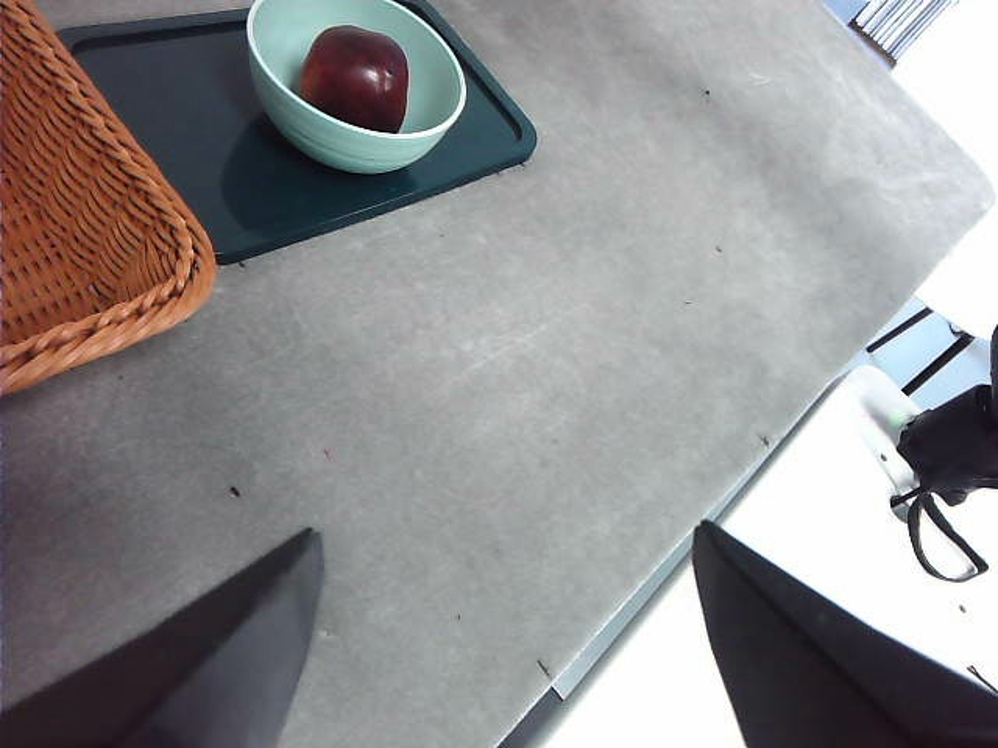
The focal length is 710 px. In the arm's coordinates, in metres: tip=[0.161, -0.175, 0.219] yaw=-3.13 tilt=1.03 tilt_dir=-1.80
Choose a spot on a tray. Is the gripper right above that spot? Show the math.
Tray: pixel (236, 173)
Spot straight below the gripper: (324, 736)
Gap right in the picture ~ -0.092 m
Gap up in the picture ~ 0.268 m
Picture right, in the arm's axes = (cos(yaw), sin(yaw)) = (cos(-3.13), sin(-3.13)) = (-1.000, -0.012)
Picture up, in the arm's axes = (-sin(yaw), cos(yaw)) = (0.012, -1.000)
Move = gap right * picture right + gap up * picture up = -0.092 * (-1.000, -0.012) + 0.268 * (0.012, -1.000) = (0.095, -0.267) m
New position = tip + move = (0.161, -0.175) + (0.095, -0.267) = (0.256, -0.442) m
Length of the move = sqrt(0.095**2 + (-0.267)**2) = 0.283 m
Lined up (within 0.02 m)? 0.283 >= 0.02, so no
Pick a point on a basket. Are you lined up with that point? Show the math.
Basket: pixel (86, 234)
Spot straight below the gripper: (324, 736)
Gap right in the picture ~ -0.139 m
Gap up in the picture ~ 0.186 m
Picture right, in the arm's axes = (cos(yaw), sin(yaw)) = (cos(-3.13), sin(-3.13)) = (-1.000, -0.012)
Picture up, in the arm's axes = (-sin(yaw), cos(yaw)) = (0.012, -1.000)
Move = gap right * picture right + gap up * picture up = -0.139 * (-1.000, -0.012) + 0.186 * (0.012, -1.000) = (0.141, -0.184) m
New position = tip + move = (0.161, -0.175) + (0.141, -0.184) = (0.302, -0.359) m
Length of the move = sqrt(0.141**2 + (-0.184)**2) = 0.232 m
Lined up (within 0.02 m)? 0.232 >= 0.02, so no
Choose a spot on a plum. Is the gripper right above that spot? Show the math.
Plum: pixel (356, 75)
Spot straight below the gripper: (324, 736)
Gap right in the picture ~ -0.042 m (measured in the arm's xy plane; from this camera angle, the point appears right of the landing spot)
Gap up in the picture ~ 0.309 m
Picture right, in the arm's axes = (cos(yaw), sin(yaw)) = (cos(-3.13), sin(-3.13)) = (-1.000, -0.012)
Picture up, in the arm's axes = (-sin(yaw), cos(yaw)) = (0.012, -1.000)
Move = gap right * picture right + gap up * picture up = -0.042 * (-1.000, -0.012) + 0.309 * (0.012, -1.000) = (0.046, -0.308) m
New position = tip + move = (0.161, -0.175) + (0.046, -0.308) = (0.207, -0.483) m
Length of the move = sqrt(0.046**2 + (-0.308)**2) = 0.311 m
Lined up (within 0.02 m)? 0.311 >= 0.02, so no
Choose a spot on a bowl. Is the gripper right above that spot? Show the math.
Bowl: pixel (283, 47)
Spot straight below the gripper: (324, 736)
Gap right in the picture ~ -0.085 m
Gap up in the picture ~ 0.344 m
Picture right, in the arm's axes = (cos(yaw), sin(yaw)) = (cos(-3.13), sin(-3.13)) = (-1.000, -0.012)
Picture up, in the arm's axes = (-sin(yaw), cos(yaw)) = (0.012, -1.000)
Move = gap right * picture right + gap up * picture up = -0.085 * (-1.000, -0.012) + 0.344 * (0.012, -1.000) = (0.089, -0.343) m
New position = tip + move = (0.161, -0.175) + (0.089, -0.343) = (0.250, -0.518) m
Length of the move = sqrt(0.089**2 + (-0.343)**2) = 0.354 m
Lined up (within 0.02 m)? 0.354 >= 0.02, so no
